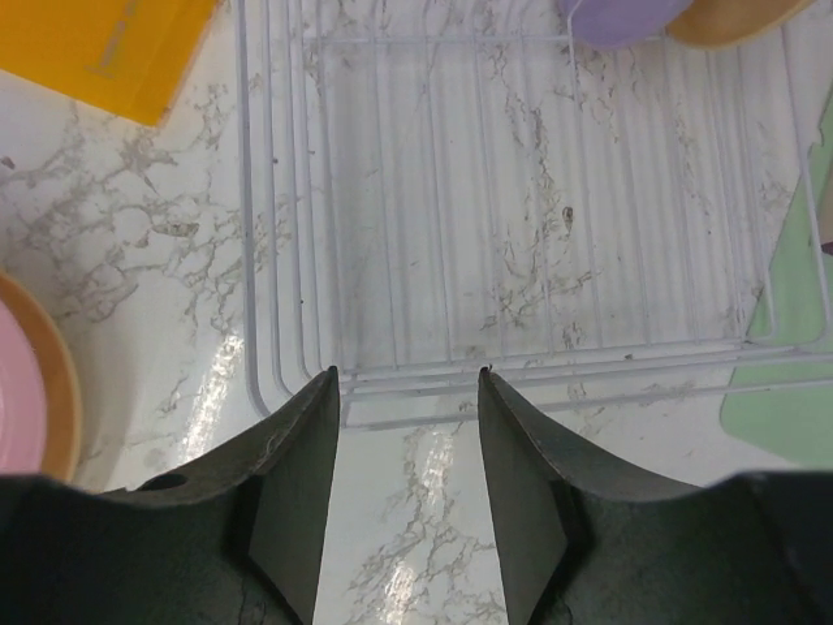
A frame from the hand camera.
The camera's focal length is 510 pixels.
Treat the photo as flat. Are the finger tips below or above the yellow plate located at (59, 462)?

The finger tips appear above the yellow plate located at (59, 462) in the photo.

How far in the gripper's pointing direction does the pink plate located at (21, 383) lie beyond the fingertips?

66 millimeters more.

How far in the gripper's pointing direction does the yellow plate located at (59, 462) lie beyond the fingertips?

30 millimeters more.

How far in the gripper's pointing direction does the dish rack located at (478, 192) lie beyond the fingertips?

184 millimeters more.

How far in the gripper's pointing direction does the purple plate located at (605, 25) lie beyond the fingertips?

226 millimeters more.

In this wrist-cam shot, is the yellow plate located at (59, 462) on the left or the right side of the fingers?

That's left.

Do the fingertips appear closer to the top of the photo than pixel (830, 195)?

No.

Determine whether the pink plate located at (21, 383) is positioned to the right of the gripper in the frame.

No.

